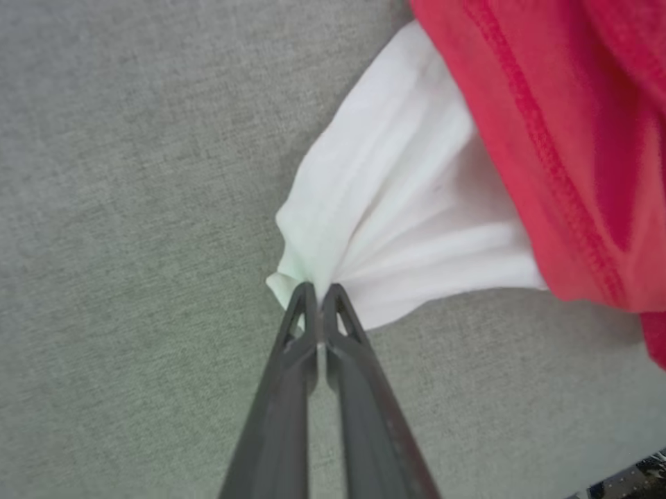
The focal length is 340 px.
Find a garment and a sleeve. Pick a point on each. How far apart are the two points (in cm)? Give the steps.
Garment: pixel (610, 160), depth: about 10.5 cm
Sleeve: pixel (408, 208), depth: about 10.9 cm
Offset in the image plane: about 6.5 cm
Depth offset = 10.9 - 10.5 = 0.4 cm
Straight-line distance = sqrt(offset in the image plane^2 + depth offset^2) = sqrt(6.5^2 + 0.4^2) = 6.5 cm
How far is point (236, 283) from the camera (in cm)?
11.7
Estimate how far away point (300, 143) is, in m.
0.115
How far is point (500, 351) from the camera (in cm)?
13.7
